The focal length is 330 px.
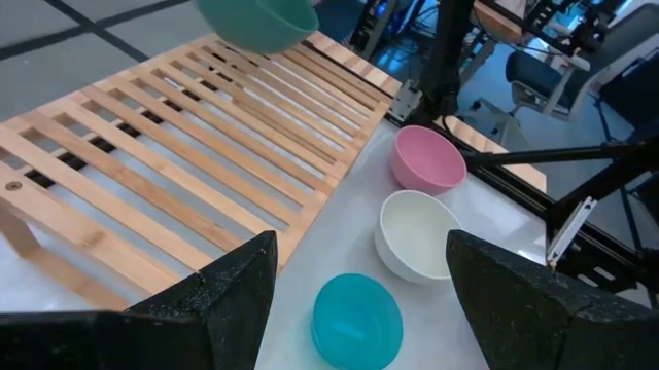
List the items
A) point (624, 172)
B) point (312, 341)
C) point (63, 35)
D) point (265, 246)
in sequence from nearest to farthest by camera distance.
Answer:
point (265, 246), point (312, 341), point (624, 172), point (63, 35)

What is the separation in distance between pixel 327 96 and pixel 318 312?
11.23 inches

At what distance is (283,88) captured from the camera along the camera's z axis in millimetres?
420

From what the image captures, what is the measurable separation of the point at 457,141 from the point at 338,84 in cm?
45.6

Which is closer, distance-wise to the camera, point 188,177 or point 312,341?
point 188,177

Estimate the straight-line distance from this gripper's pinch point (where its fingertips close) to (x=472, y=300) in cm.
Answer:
3.6

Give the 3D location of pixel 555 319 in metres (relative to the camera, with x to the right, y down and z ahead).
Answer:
(0.042, 0.024, 0.061)

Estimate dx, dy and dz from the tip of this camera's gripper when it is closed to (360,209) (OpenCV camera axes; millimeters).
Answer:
(40, 18, 483)

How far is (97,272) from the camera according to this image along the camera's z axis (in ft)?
1.241

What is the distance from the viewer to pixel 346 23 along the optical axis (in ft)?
9.061

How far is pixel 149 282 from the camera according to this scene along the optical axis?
23.5 centimetres

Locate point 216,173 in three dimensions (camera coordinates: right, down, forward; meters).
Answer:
(-0.107, -0.014, 0.308)

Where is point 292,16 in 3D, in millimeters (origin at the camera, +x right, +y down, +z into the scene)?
(-51, -220, 425)

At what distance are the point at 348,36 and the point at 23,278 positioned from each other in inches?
103.78

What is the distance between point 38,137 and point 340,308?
0.369m

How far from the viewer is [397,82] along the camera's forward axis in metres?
0.911

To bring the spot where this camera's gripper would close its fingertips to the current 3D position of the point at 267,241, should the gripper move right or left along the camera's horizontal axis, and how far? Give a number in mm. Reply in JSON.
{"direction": "left", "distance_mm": 29}

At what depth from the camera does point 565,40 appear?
1.987 metres

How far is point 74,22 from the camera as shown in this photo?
1.896 meters

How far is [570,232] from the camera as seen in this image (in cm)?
66.6

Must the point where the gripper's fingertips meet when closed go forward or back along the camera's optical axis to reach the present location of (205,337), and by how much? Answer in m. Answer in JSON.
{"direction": "back", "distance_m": 0.051}

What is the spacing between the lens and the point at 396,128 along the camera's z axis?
0.785 m

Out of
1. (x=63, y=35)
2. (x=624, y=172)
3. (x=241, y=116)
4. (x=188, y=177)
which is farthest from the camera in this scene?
(x=63, y=35)

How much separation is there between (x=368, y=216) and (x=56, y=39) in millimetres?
2133

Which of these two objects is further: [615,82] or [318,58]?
[615,82]

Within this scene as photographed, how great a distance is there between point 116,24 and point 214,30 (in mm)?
2202

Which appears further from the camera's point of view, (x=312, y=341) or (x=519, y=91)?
(x=519, y=91)
